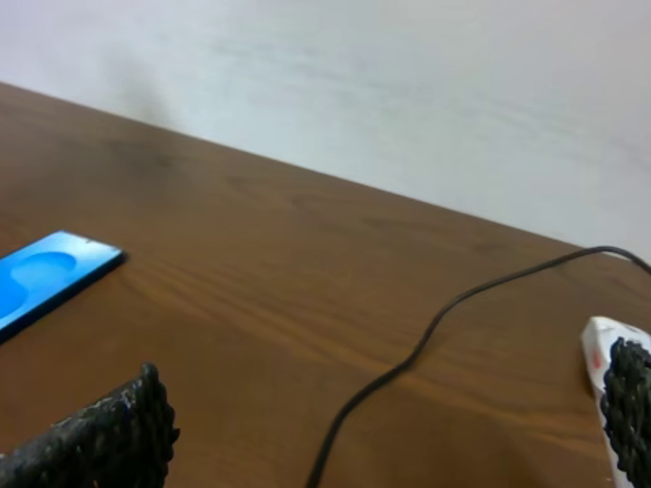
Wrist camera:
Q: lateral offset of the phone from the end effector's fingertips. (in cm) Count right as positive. -28
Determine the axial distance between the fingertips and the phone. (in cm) 20
